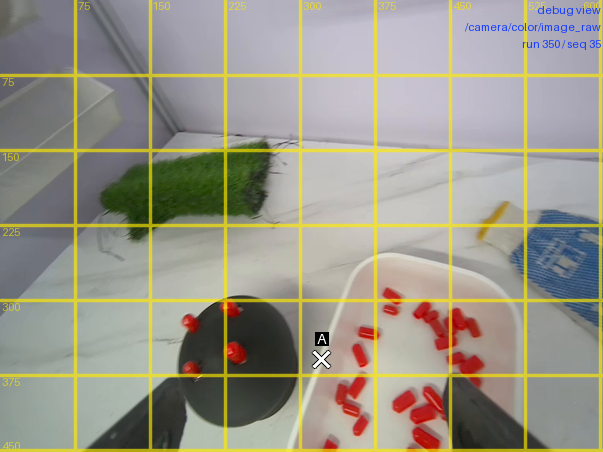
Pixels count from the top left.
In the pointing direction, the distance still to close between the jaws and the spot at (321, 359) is 12.3 cm.
